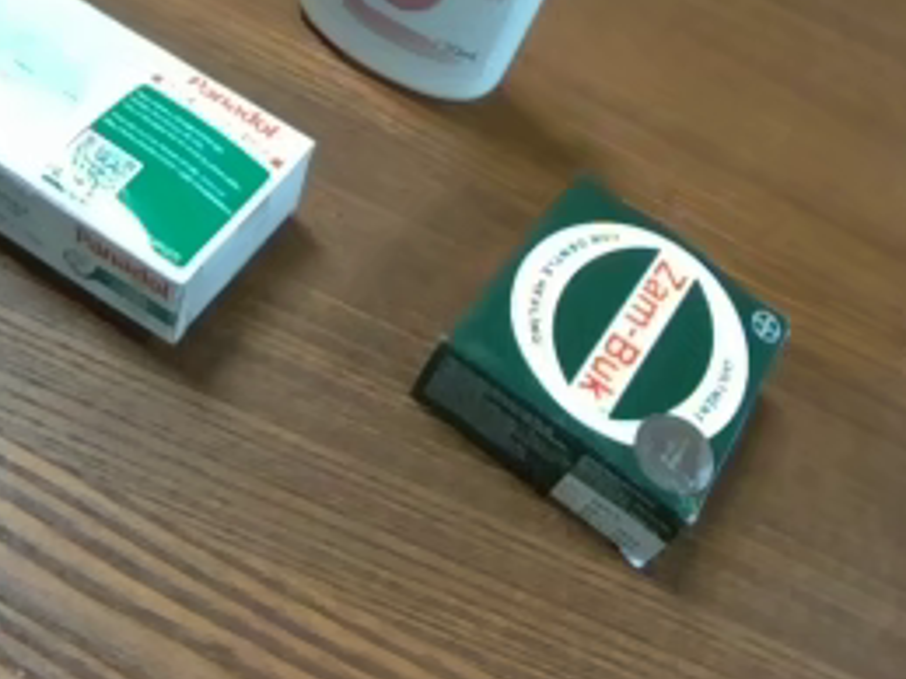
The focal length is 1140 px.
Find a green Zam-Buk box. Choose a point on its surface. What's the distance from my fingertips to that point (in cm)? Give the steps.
Where the fingertips would meet: at (448, 662), depth ≈ 9.5 cm
Green Zam-Buk box: at (599, 369), depth ≈ 24.0 cm
Forward = object depth − fingertip depth = 24.0 − 9.5 = 14.5 cm
Right of the fingertips ≈ 3.0 cm
Down from the fingertips ≈ -1.1 cm
Straight-line distance = √(forward² + right² + down²) = √(14.5² + 3.0² + (-1.1)²) = 14.8 cm
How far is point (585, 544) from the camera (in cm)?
24.3
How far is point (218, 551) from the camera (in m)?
0.217
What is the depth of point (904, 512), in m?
0.276
